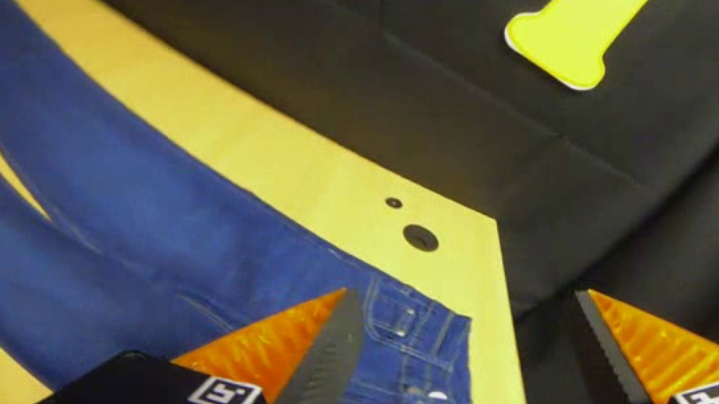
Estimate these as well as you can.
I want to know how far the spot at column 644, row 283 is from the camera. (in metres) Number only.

0.648

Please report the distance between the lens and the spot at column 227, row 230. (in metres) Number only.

0.424

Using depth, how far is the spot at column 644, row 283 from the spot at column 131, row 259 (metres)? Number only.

0.785

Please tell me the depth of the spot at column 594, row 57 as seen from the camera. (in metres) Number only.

0.473

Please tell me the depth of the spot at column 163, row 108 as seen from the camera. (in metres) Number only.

0.538

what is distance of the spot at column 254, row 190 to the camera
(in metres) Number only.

0.512

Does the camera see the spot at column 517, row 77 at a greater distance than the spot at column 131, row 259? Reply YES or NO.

YES

